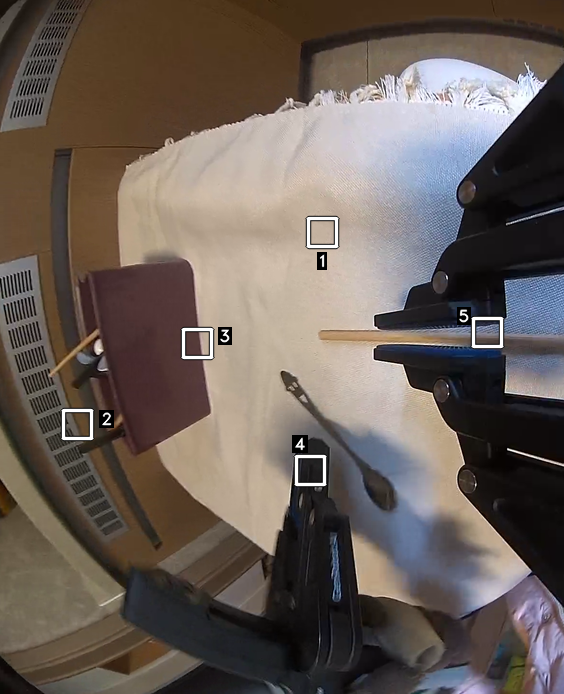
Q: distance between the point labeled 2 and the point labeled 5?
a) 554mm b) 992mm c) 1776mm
a)
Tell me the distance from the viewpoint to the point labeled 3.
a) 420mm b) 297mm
b)
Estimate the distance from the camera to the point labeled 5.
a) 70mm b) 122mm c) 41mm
b)
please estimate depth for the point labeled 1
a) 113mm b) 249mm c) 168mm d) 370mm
c)
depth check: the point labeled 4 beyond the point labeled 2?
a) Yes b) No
b)
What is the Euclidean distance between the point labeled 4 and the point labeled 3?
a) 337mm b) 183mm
b)
